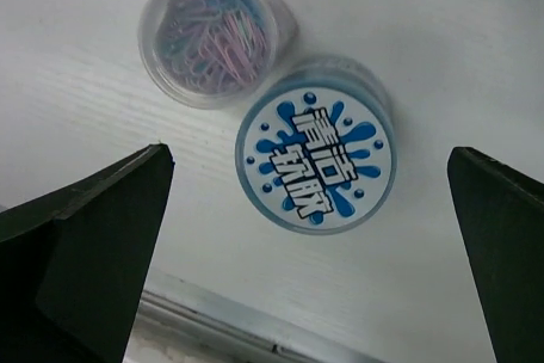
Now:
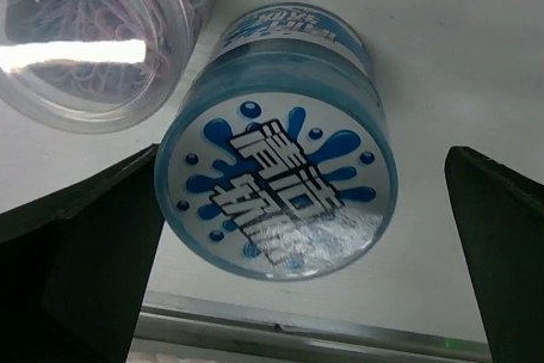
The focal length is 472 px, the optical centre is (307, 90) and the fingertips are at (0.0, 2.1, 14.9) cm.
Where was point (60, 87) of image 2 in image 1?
[179, 79]
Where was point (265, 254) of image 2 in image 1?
[297, 209]
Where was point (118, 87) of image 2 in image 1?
[217, 87]
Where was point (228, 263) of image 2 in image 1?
[270, 211]
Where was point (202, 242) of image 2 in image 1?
[256, 191]
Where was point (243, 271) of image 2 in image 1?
[279, 220]
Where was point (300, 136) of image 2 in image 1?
[337, 122]
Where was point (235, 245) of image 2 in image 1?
[278, 198]
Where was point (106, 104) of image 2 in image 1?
[207, 95]
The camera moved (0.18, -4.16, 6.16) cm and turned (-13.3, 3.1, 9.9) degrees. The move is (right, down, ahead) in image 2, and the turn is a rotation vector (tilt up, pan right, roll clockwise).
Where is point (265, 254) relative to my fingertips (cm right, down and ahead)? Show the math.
Same point in image 1: (297, 209)
Lens distortion: small
With the camera's turn undone = (297, 209) rotated by (13.3, -3.1, -9.9) degrees = (283, 100)
Shift in y = 100 - 254 = -154 px
Pixels from centre = 100 - 90 = 10 px
Depth = (focal length * move down - pixels from centre * move ahead) / shift = (472 * (-4.16) - 10 * 6.16) / (-154) = (-1963.52 - 61.6) / (-154) = -2025.12 / (-154) = 13.2 cm
Right of the camera = (x - centre x) * depth / focal length = (265 - 307) * 13.2 / 472 = -1.2 cm
Down from the camera = (y - centre y) * depth / focal length = (254 - 90) * 13.2 / 472 = 4.6 cm
Offset = (right, down, depth) - fingertips = (-1.2, 4.6, 13.2) - (0.0, 2.1, 14.9) = (-1.2, 2.5, -1.7) cm
Between the fingers? maybe
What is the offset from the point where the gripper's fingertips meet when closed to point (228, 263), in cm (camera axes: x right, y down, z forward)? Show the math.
Same point in image 1: (270, 211)
Lens distortion: small
With the camera's turn undone = (270, 211) rotated by (13.3, -3.1, -9.9) degrees = (257, 106)
Shift in y = 106 - 263 = -157 px
Pixels from centre = 106 - 90 = 16 px
Depth = (focal length * move down - pixels from centre * move ahead) / shift = (472 * (-4.16) - 16 * 6.16) / (-157) = (-1963.52 - 98.56) / (-157) = -2062.08 / (-157) = 13.1 cm
Right of the camera = (x - centre x) * depth / focal length = (228 - 307) * 13.1 / 472 = -2.2 cm
Down from the camera = (y - centre y) * depth / focal length = (263 - 90) * 13.1 / 472 = 4.8 cm
Offset = (right, down, depth) - fingertips = (-2.2, 4.8, 13.1) - (0.0, 2.1, 14.9) = (-2.2, 2.7, -1.8) cm
Between the fingers? maybe
